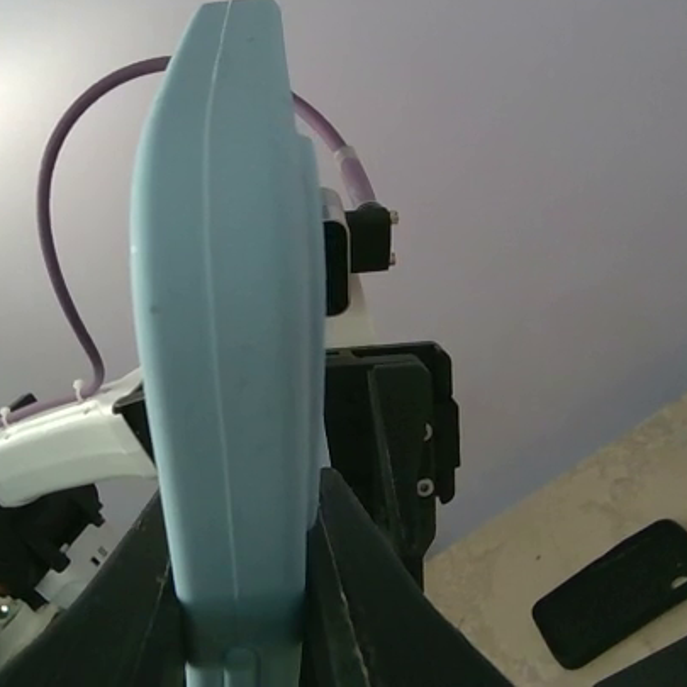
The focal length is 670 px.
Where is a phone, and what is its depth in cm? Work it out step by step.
Location: (660, 567)
Edges: (602, 556), (645, 623)
Size in the image = sqrt((645 - 602)**2 + (623 - 556)**2) = 80 px
Physical size ~ 6.9 cm
Distance = focal length * physical size / size in the image = 670 * 6.9 / 80 = 57.8 cm
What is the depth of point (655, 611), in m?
0.520
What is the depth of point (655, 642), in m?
0.504
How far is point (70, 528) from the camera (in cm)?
53.3
